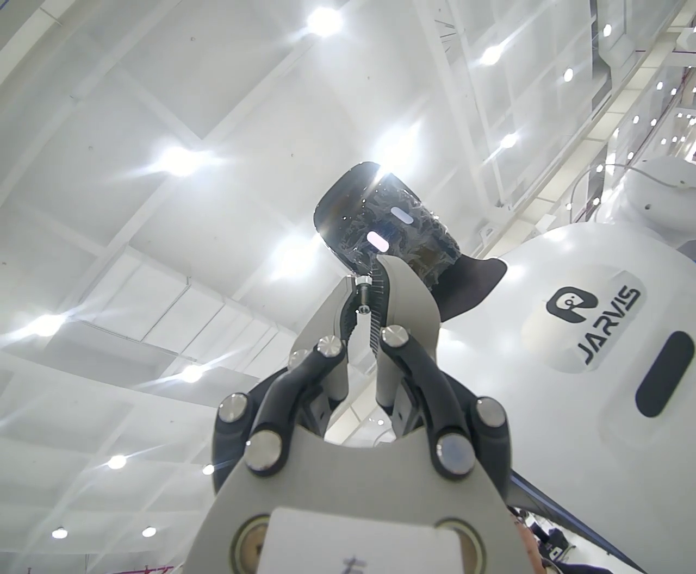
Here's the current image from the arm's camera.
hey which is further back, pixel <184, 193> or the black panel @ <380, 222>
Pixel <184, 193>

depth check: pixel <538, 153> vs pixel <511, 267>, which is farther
Pixel <538, 153>

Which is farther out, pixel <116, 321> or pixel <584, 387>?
Pixel <116, 321>

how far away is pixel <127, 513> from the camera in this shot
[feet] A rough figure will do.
Around 14 feet

